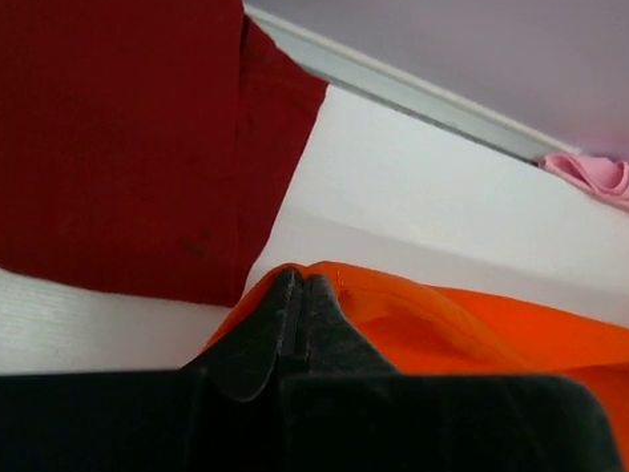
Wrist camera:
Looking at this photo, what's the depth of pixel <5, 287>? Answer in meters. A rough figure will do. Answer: Looks like 0.32 m.
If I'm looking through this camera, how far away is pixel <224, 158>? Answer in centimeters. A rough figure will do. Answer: Around 36 cm.
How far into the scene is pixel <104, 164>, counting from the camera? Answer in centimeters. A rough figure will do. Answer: Maybe 32 cm.
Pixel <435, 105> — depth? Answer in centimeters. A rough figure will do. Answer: The camera is 46 cm from pixel <435, 105>.
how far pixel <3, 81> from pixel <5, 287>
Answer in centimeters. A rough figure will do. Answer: Estimated: 12 cm.
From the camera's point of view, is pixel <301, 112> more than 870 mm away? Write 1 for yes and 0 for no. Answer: 0
